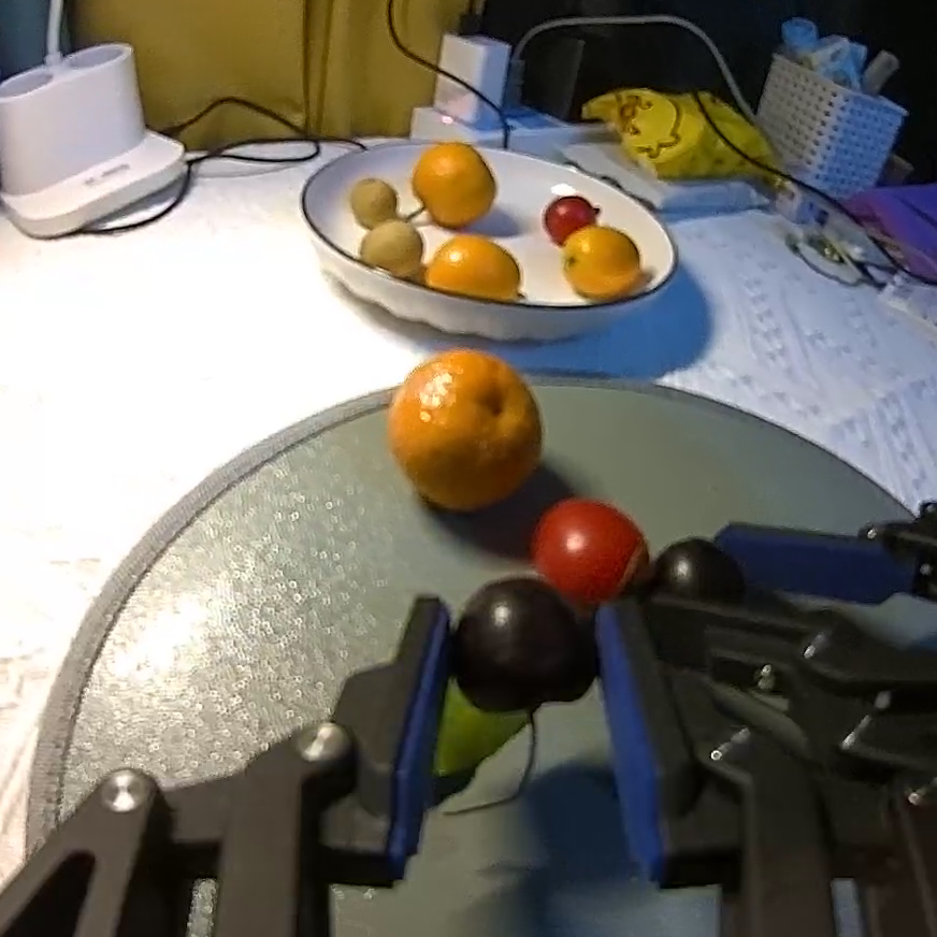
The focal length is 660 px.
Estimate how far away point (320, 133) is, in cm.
40.6
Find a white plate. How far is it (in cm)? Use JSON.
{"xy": [545, 313], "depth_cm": 23.6}
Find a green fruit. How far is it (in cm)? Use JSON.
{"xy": [372, 196], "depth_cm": 29.2}
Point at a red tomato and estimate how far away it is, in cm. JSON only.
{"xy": [587, 550], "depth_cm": 15.9}
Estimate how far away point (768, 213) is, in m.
0.46
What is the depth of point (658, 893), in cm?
12.3
